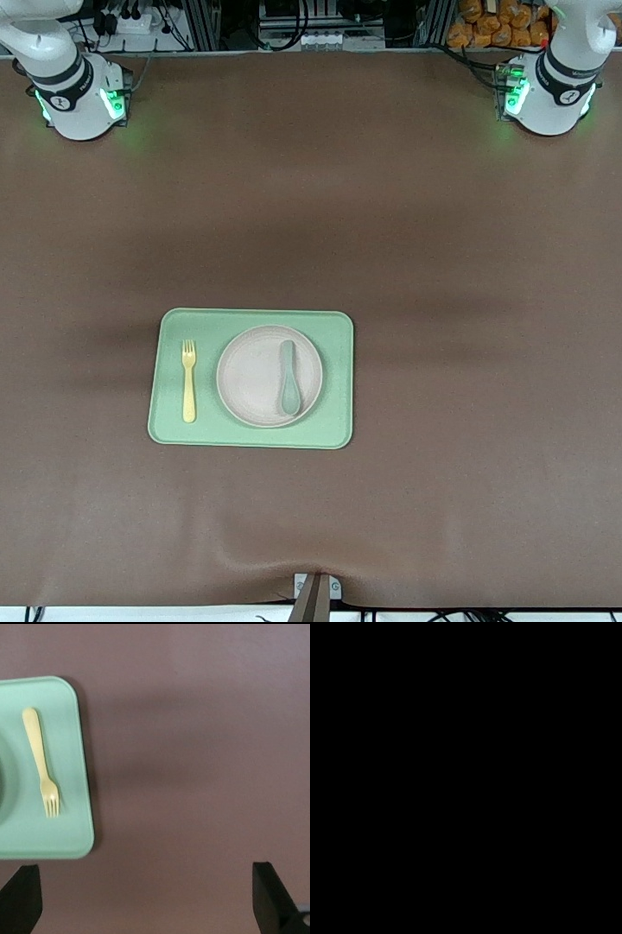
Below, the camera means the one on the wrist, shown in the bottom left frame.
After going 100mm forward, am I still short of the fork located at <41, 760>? Yep
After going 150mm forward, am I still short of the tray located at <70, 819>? Yep
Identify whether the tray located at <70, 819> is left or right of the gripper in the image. Left
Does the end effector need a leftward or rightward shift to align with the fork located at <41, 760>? Left
